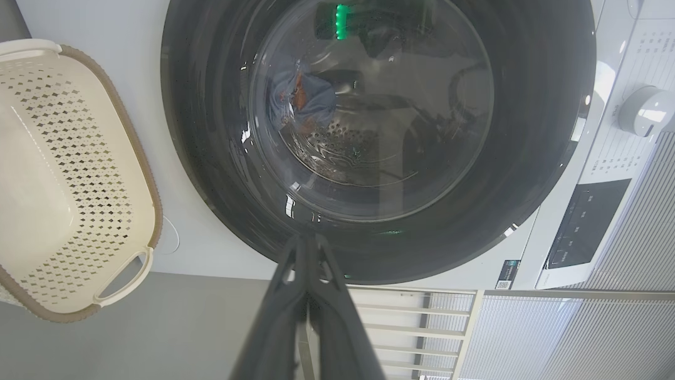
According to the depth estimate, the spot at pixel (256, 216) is 0.405 metres from the camera.
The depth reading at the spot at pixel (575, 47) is 0.268 metres.
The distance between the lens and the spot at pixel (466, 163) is 0.372 metres.
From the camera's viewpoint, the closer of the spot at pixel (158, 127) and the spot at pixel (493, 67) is the spot at pixel (493, 67).
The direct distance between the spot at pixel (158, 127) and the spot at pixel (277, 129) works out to 0.164 metres.
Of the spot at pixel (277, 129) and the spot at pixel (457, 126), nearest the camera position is the spot at pixel (457, 126).
